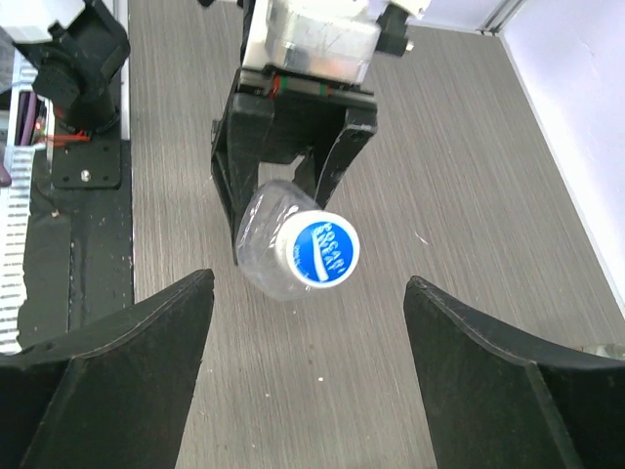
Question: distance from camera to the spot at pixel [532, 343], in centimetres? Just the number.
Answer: 8.0

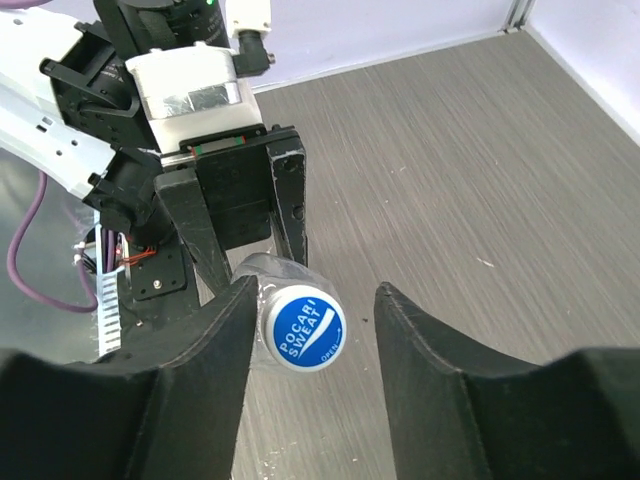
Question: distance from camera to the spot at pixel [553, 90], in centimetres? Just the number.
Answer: 67.0

